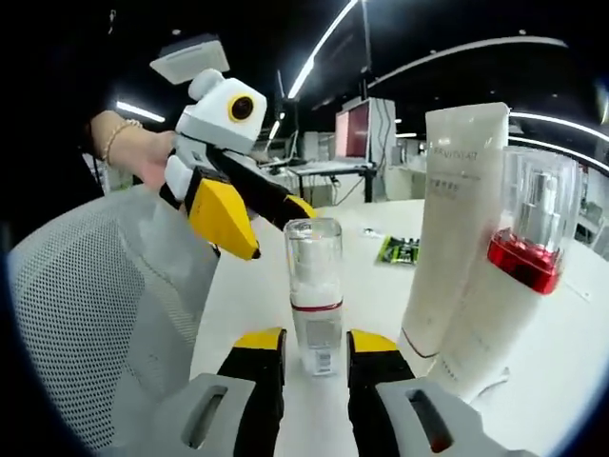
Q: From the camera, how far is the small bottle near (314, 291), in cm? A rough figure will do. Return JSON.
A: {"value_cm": 10}
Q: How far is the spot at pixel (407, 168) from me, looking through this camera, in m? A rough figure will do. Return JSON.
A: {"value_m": 3.20}
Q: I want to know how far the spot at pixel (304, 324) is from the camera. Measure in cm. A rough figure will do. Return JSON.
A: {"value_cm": 10}
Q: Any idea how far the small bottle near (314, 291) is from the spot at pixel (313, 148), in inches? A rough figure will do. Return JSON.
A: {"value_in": 219}
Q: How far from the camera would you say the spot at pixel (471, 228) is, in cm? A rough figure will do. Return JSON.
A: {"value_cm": 7}
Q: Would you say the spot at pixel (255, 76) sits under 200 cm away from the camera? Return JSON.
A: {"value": false}
